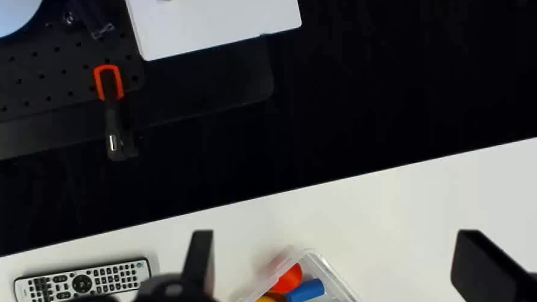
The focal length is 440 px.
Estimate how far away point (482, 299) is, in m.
0.14
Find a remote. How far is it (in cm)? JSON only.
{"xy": [53, 287], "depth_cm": 69.4}
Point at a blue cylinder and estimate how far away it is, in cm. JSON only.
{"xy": [308, 290], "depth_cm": 74.5}
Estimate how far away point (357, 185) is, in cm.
76.6
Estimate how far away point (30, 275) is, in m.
0.70
